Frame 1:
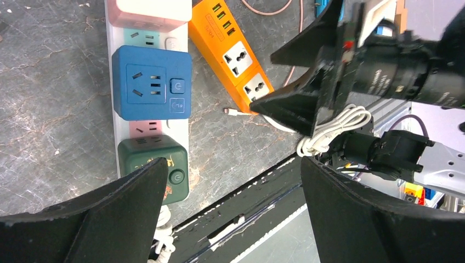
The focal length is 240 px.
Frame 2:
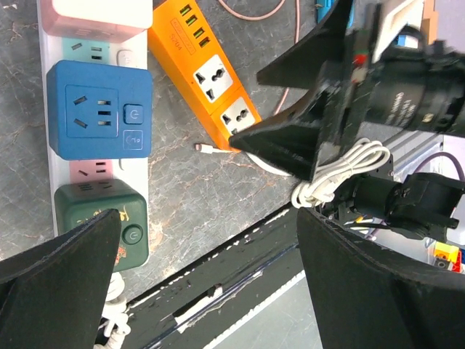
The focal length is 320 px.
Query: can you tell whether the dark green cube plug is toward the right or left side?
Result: Left
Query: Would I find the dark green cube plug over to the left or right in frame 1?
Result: Left
